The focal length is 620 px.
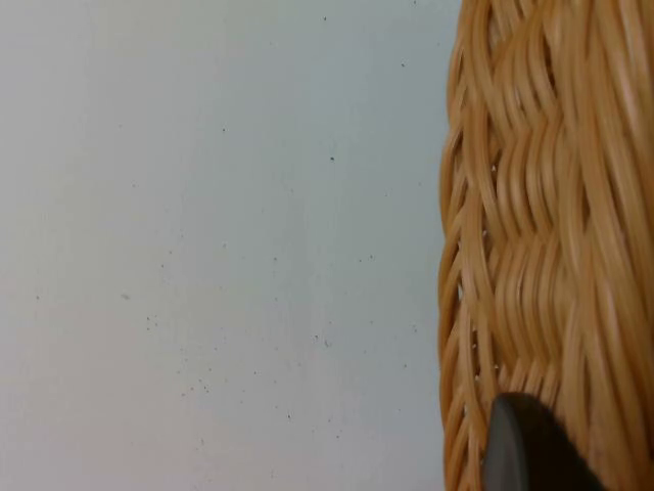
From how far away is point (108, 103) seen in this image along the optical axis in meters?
0.258

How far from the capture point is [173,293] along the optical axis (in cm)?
25.4

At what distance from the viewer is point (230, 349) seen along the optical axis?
0.254 meters

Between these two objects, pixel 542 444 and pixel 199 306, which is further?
pixel 199 306

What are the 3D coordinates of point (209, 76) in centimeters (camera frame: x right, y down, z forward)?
(-4.9, -7.4, 25.7)

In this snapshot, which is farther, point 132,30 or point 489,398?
point 132,30

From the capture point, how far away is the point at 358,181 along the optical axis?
252 millimetres

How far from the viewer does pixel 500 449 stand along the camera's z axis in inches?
4.37

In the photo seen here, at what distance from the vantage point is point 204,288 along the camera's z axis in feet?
0.833

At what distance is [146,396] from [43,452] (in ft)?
0.133

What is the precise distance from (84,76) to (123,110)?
0.020 metres

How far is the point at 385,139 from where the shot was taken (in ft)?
0.832

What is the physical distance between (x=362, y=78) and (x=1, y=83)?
5.46 inches

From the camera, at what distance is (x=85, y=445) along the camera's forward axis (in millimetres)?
236

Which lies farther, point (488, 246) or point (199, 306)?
point (199, 306)

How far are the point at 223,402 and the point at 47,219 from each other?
0.099m

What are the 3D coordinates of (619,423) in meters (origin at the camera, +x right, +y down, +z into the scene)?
(0.042, 0.024, 0.093)

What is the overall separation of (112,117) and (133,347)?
0.094 metres

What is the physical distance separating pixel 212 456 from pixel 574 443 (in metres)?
0.189

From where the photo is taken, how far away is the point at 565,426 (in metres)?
0.101

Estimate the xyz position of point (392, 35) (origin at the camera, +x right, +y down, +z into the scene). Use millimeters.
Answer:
(25, -91, 259)
